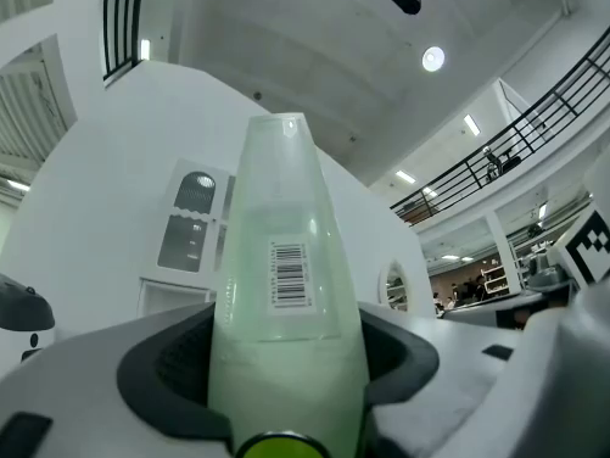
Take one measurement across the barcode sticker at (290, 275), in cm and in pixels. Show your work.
Physical size ≈ 2.1 cm
Endpoints: (269, 275), (311, 275)
Size in the image = 311 − 269 = 42 px
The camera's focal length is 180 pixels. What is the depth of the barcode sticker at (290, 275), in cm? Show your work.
Depth = focal length × physical size ÷ size in the image = 180 × 2.1 ÷ 42 = 9.0 cm
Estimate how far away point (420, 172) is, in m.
4.905
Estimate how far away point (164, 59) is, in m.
2.406
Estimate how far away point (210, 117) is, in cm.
153.2
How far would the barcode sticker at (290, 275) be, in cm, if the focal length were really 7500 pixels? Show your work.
Depth = focal length × physical size ÷ size in the image = 7500 × 2.1 ÷ 42 = 375.0 cm
